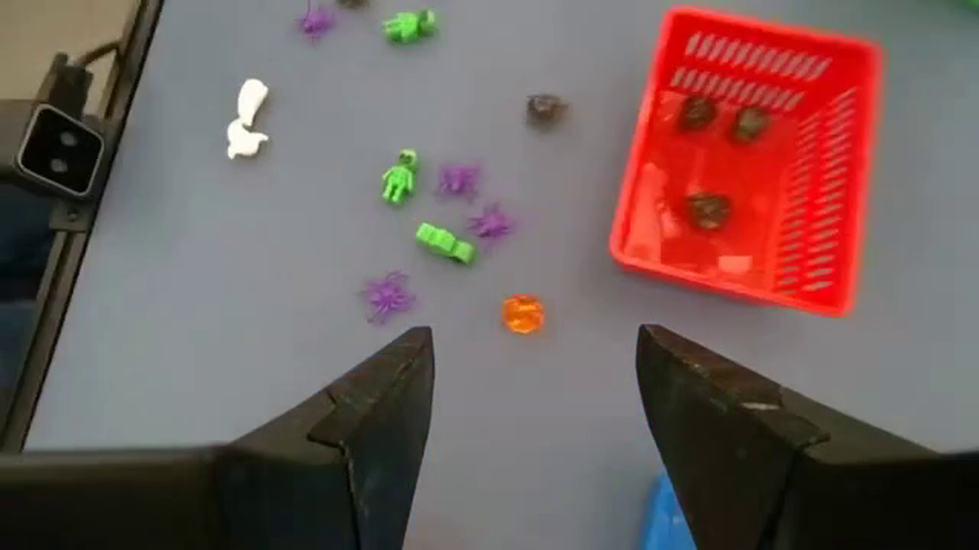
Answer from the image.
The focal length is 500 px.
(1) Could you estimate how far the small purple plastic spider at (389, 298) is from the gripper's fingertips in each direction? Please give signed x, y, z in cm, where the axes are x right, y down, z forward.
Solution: (-6.8, -0.3, 18.6)
